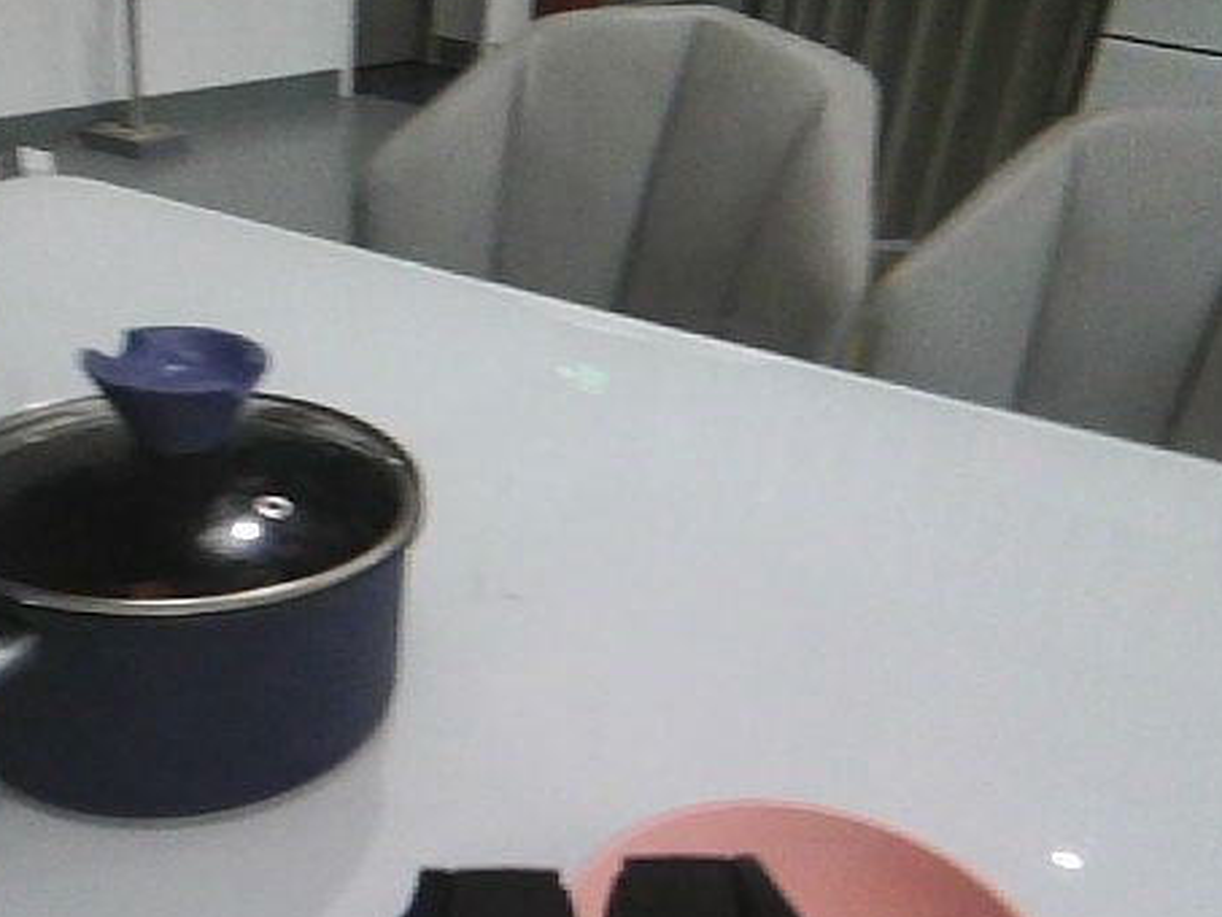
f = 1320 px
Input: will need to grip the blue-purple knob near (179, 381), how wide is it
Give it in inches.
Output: ~1.8in
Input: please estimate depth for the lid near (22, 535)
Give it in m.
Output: ~0.431m
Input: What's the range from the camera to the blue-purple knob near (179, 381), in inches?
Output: ~17.1in
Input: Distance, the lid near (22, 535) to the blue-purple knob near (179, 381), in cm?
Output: ~7.0cm
